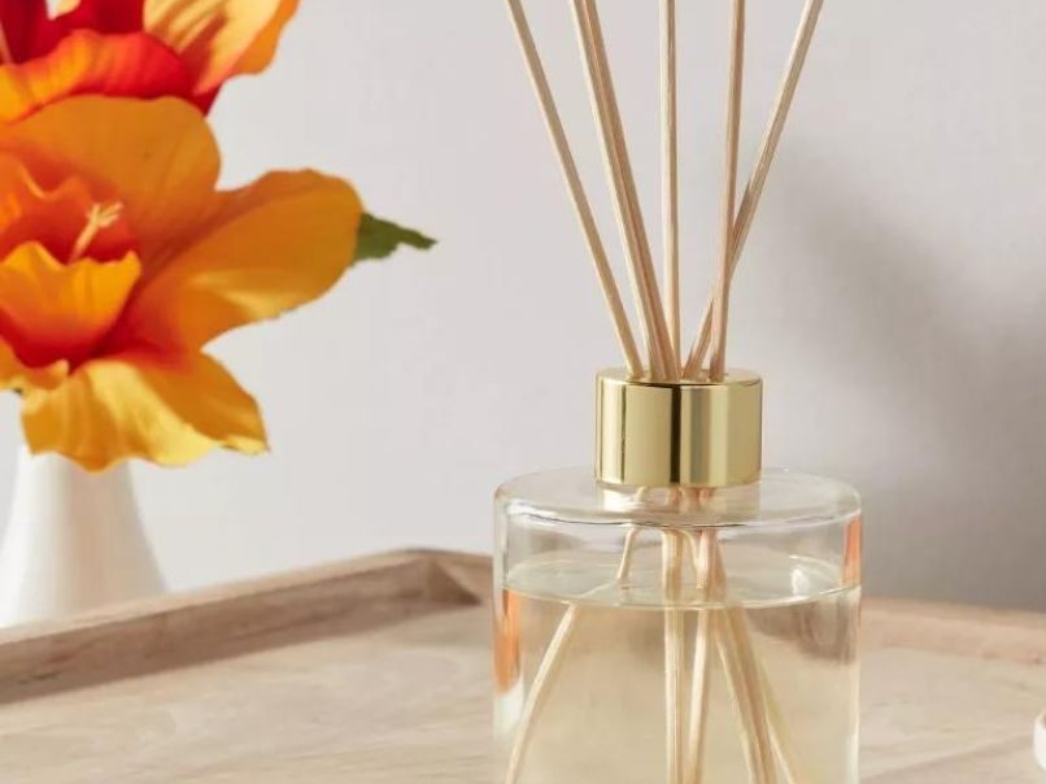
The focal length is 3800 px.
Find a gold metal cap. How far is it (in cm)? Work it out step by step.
Pixel: (679, 430)
Edges: (597, 430), (761, 431)
Span in the image = sqrt((761 - 597)^2 + (431 - 430)^2) = 164 px
Actual span ≈ 3.4 cm
Distance from the camera = focal length * actual span / span in the image = 3800 * 3.4 / 164 = 78.8 cm
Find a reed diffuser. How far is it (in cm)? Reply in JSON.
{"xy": [672, 488], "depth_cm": 80.8}
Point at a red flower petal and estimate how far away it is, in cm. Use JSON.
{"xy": [107, 8], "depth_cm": 104.2}
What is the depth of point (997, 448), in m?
1.054
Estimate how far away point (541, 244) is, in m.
1.142
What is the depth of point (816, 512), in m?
0.814
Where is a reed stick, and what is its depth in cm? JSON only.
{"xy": [528, 48], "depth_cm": 81.4}
